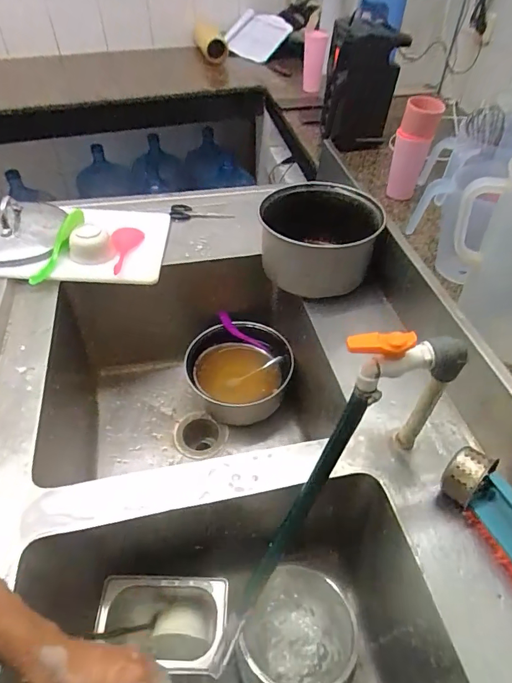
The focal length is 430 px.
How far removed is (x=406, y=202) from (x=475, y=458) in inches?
28.37

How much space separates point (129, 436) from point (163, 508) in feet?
1.485

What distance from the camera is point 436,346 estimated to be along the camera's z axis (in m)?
0.421

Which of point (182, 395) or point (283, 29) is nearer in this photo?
point (182, 395)

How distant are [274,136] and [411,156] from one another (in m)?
0.810

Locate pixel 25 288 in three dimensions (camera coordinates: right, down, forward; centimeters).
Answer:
(-45.2, -10.5, 84.1)

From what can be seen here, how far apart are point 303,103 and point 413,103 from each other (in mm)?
675

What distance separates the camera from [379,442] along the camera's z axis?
0.618 metres

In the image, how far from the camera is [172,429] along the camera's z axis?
98.9 cm

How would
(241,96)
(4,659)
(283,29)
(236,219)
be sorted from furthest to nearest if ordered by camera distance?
(283,29), (241,96), (236,219), (4,659)

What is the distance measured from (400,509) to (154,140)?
2.090 m

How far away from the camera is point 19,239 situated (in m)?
0.913

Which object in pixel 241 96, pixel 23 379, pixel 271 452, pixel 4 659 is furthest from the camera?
pixel 241 96

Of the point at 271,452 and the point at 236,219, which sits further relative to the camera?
the point at 236,219

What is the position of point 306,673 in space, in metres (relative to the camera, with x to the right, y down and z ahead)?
(0.076, 0.495, 0.640)

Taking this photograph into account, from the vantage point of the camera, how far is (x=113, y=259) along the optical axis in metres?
0.850

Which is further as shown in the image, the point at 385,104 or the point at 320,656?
the point at 385,104

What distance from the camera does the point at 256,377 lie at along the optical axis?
40.92 inches

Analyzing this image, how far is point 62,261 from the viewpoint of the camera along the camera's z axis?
84.5cm

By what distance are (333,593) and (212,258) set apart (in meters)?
0.665

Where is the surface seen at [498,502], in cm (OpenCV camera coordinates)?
(28.7, 19.0, 50.7)

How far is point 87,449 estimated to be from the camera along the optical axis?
2.908 feet

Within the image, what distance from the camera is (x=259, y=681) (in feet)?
1.890
